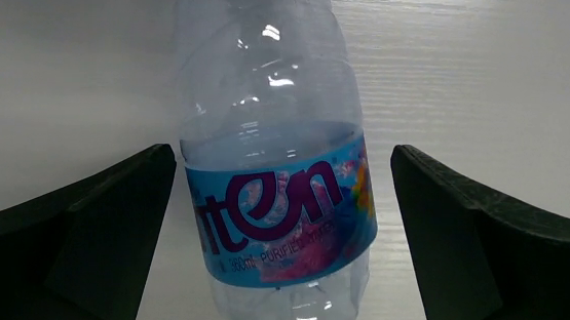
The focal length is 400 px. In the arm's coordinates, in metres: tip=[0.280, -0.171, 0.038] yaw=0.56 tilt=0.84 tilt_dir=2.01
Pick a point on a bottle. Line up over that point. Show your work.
Bottle: pixel (271, 138)
Spot straight below the gripper: (280, 152)
Offset right in the image ≈ -0.005 m
Offset up in the image ≈ 0.008 m
Image right, in the arm's axes = (cos(yaw), sin(yaw)) = (cos(0.56), sin(0.56)) = (0.847, 0.531)
Image up, in the arm's axes = (-sin(yaw), cos(yaw)) = (-0.531, 0.847)
Move = offset right × image right + offset up × image up = -0.005 × (0.847, 0.531) + 0.008 × (-0.531, 0.847) = (-0.008, 0.004) m
Goal = tip + move = (0.280, -0.171) + (-0.008, 0.004) = (0.272, -0.167) m
Distance to move = √((-0.008)² + 0.004²) = 0.009 m
Lined up before moving (within 0.02 m)? 0.009 < 0.02, so yes
